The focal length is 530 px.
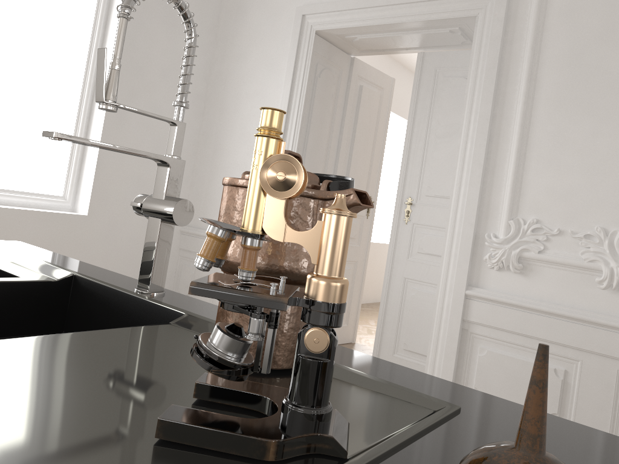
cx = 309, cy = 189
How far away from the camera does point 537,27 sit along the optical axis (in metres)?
2.99

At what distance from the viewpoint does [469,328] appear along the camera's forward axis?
300 centimetres

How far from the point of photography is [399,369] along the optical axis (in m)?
0.76

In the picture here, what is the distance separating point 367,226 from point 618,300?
2375mm

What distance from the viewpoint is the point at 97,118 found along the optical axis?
383cm

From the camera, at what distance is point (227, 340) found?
0.48 metres

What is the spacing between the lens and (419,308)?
3.77 meters

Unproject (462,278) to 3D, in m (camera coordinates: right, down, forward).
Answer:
(0.87, 0.51, 3.02)

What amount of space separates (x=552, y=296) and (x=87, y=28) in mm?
3527

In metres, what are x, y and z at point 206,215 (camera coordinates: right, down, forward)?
(-0.84, 0.22, 4.34)

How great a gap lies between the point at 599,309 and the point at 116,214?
10.4 feet

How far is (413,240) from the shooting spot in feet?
12.7

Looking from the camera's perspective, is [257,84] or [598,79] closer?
[598,79]

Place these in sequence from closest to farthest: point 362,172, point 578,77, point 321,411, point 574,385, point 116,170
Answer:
point 321,411
point 574,385
point 578,77
point 116,170
point 362,172

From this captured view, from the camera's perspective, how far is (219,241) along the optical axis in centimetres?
48

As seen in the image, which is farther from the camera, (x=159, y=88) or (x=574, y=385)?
(x=159, y=88)

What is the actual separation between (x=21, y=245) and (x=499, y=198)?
2434 millimetres

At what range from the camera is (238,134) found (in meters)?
4.25

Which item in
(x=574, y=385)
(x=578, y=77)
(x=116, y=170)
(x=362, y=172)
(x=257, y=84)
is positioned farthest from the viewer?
(x=362, y=172)

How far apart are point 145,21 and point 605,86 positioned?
3.09 meters

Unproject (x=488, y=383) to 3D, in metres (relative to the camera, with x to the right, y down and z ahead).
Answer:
(0.97, 1.05, 2.89)

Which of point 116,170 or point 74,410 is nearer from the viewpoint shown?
point 74,410

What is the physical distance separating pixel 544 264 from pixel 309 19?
92.8 inches
